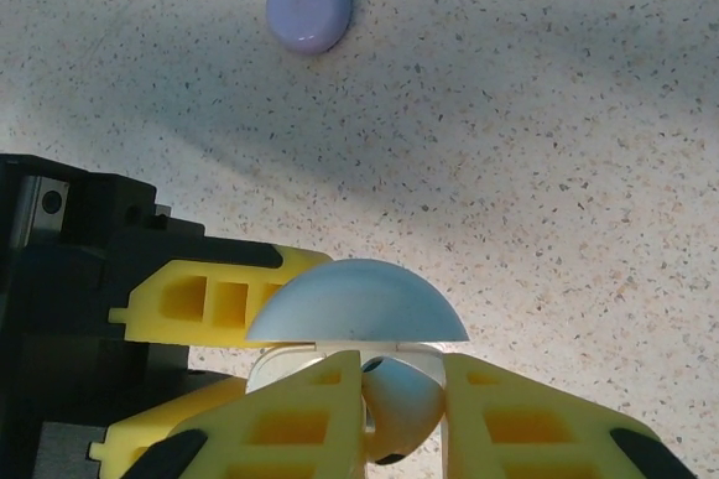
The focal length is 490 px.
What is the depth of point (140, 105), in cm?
32.5
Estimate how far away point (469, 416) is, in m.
0.07
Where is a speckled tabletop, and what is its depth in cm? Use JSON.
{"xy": [594, 145], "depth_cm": 23.0}
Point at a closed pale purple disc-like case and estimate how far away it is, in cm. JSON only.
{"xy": [308, 6], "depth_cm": 25.8}
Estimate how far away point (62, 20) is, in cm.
34.9
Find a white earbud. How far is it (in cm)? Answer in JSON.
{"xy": [409, 392], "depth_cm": 8.0}
